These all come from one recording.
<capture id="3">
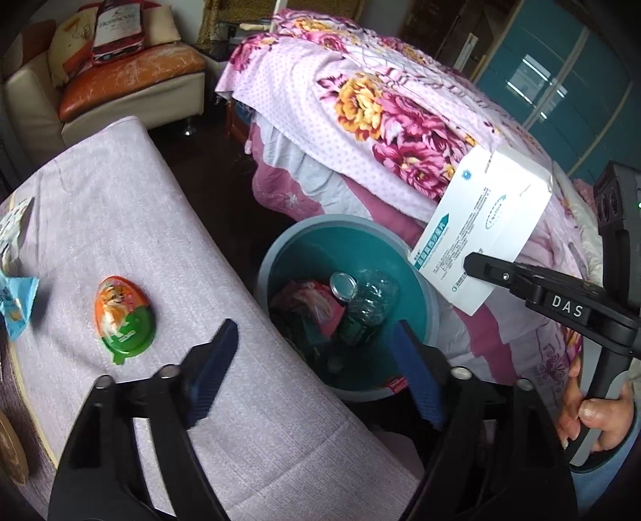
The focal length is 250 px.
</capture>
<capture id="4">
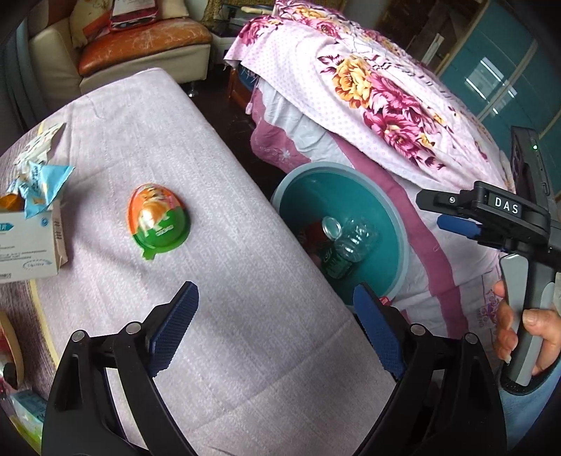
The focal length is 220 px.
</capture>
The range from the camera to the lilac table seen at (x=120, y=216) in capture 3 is 7.3 in.
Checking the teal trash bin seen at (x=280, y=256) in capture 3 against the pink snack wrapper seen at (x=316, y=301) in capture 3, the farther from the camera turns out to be the pink snack wrapper.
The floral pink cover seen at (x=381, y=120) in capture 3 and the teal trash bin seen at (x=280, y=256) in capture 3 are 9.9 in apart.
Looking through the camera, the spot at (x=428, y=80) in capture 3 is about 16.6 in away.
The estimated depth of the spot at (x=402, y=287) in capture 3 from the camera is 14.0 in.
